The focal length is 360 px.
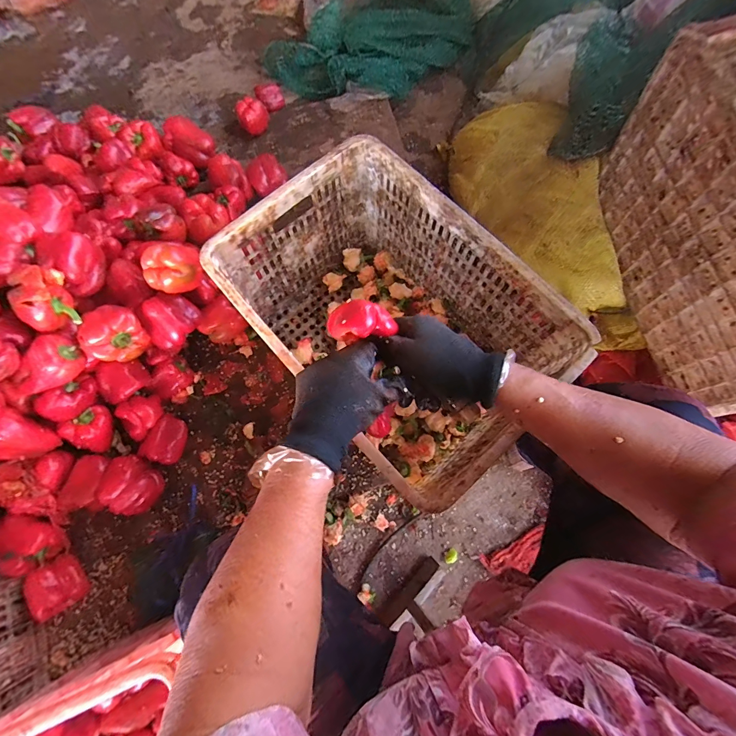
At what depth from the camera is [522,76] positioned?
852 millimetres

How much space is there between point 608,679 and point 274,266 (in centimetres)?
68.9

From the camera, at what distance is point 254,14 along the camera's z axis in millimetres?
1092

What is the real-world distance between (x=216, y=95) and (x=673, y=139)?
3.610ft

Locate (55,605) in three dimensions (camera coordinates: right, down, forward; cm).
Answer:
(-54.4, 41.4, 62.4)

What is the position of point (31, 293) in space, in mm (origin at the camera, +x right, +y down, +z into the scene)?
(-533, -119, 568)

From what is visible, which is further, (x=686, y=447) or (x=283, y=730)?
(x=686, y=447)

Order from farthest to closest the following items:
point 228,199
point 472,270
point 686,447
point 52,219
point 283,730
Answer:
point 228,199 > point 52,219 > point 472,270 > point 686,447 > point 283,730

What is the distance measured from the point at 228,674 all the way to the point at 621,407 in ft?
1.12

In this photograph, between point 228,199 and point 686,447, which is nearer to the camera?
point 686,447

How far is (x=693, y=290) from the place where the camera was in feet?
1.82

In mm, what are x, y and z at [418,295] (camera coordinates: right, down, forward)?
(110, -158, 783)

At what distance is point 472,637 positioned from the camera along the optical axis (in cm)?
21.7

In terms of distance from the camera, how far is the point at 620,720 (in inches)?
6.28

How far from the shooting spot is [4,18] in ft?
3.54

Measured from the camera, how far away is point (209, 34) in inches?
42.56

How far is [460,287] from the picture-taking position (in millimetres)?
688

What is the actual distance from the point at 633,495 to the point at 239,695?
315 mm

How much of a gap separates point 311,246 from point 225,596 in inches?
24.53

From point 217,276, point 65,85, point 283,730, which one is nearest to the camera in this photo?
point 283,730

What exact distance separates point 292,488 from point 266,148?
974 millimetres

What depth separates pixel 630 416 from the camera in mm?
289

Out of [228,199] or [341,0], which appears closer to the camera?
[228,199]
